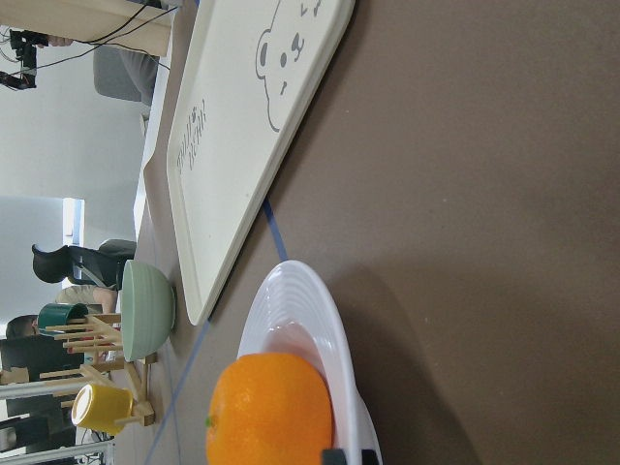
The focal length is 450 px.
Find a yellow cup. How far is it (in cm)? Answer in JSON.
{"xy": [100, 406], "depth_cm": 70.1}
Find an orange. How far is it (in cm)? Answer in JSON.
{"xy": [269, 411], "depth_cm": 17.8}
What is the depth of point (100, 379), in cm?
85.7
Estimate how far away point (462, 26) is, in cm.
16.8
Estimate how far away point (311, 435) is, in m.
0.175
